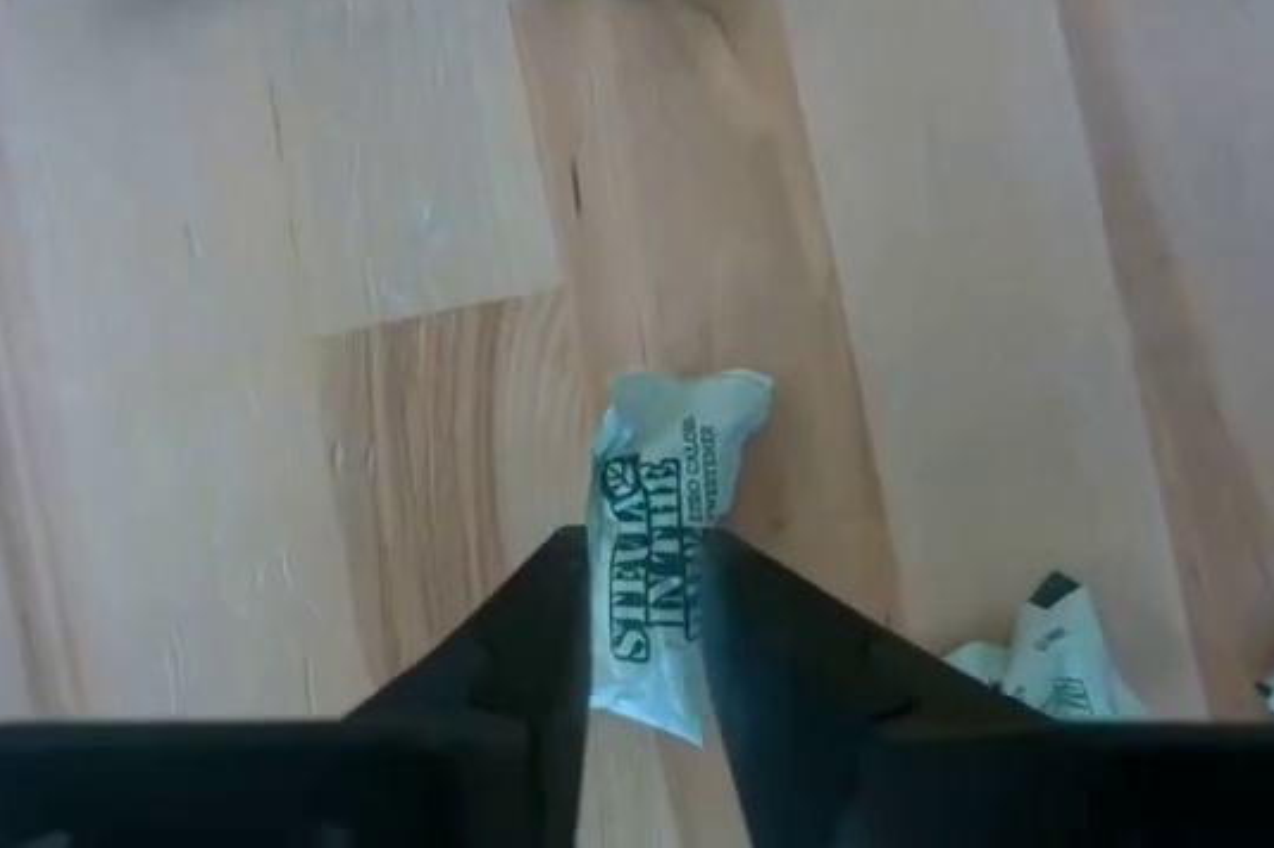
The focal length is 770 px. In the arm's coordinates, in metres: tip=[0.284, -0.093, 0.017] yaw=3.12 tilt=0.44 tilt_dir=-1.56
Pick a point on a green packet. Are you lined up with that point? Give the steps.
Green packet: pixel (677, 427)
Where the gripper would land: (647, 561)
Gap right in the image ~ 0.005 m
Gap up in the image ~ 0.019 m
Image right, in the arm's axes = (cos(yaw), sin(yaw)) = (cos(3.12), sin(3.12)) = (-1.000, 0.022)
Image up, in the arm's axes = (-sin(yaw), cos(yaw)) = (-0.022, -1.000)
Move = gap right * image right + gap up * image up = 0.005 * (-1.000, 0.022) + 0.019 * (-0.022, -1.000) = (-0.005, -0.019) m
Goal = tip + move = (0.284, -0.093) + (-0.005, -0.019) = (0.279, -0.112) m
Distance to move = sqrt((-0.005)**2 + (-0.019)**2) = 0.01965 m
Lined up (within 0.02 m)? 0.01965 < 0.02, so yes
